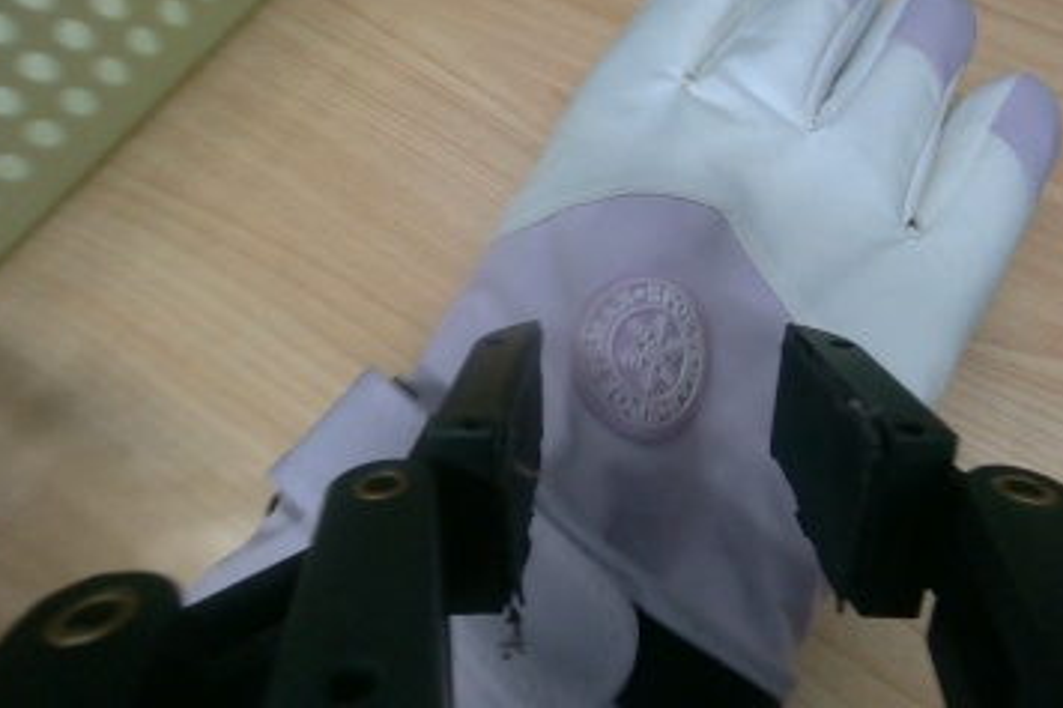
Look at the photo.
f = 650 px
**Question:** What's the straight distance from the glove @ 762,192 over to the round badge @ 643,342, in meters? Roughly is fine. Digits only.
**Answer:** 0.04

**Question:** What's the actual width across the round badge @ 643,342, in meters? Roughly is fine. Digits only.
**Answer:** 0.02

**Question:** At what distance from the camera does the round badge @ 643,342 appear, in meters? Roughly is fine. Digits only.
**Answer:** 0.11

